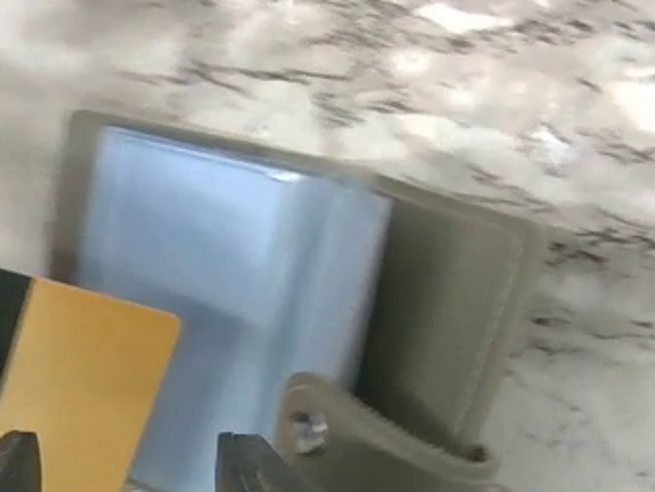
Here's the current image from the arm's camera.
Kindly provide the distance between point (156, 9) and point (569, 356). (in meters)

0.141 meters

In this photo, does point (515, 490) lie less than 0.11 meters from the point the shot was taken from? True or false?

false

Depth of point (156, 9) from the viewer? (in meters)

0.250 meters

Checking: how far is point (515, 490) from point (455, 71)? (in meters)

0.101 meters

